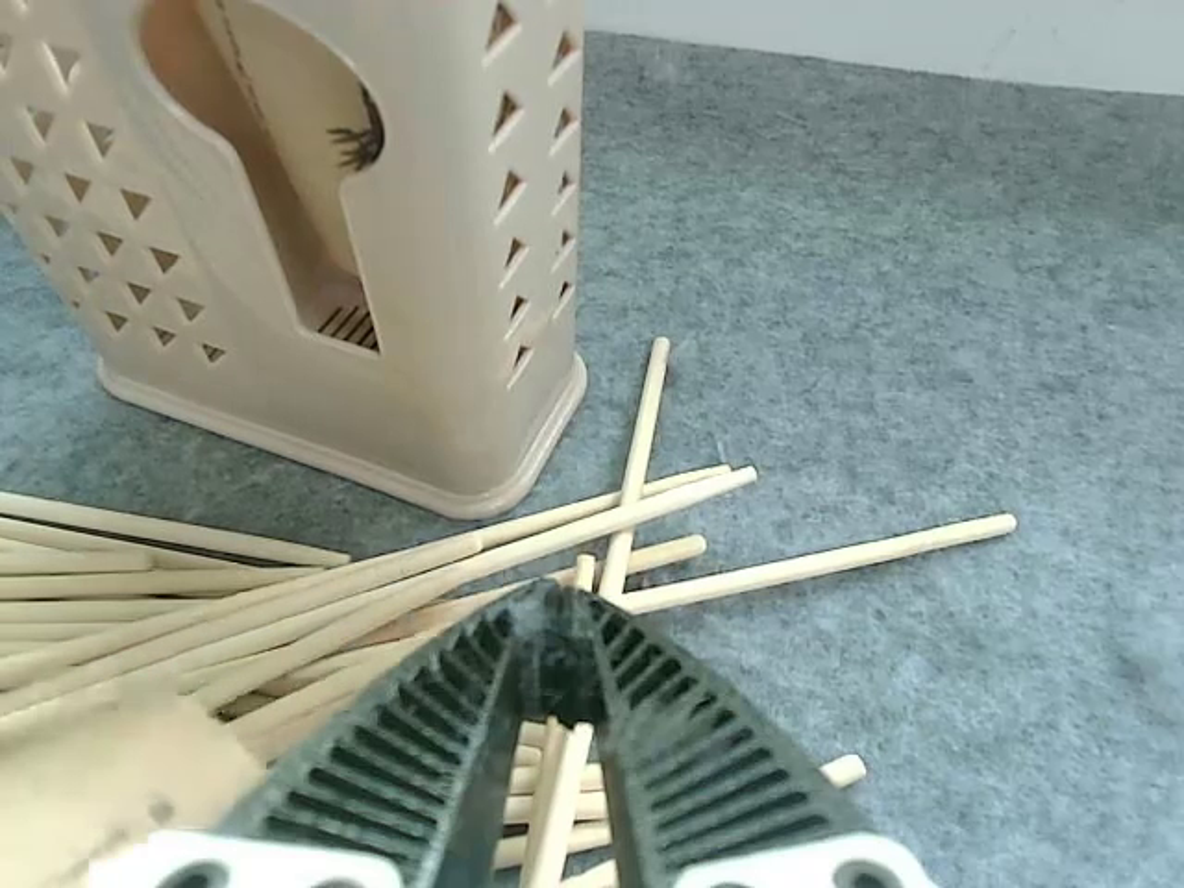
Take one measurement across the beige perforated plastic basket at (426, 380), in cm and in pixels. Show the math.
Real size ≈ 13.8 cm
Edge pixels: (37, 258), (574, 258)
Size in pixels = 574 - 37 = 537 px
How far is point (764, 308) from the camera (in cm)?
28.7
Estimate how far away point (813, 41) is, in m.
0.40
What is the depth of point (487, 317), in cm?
18.0
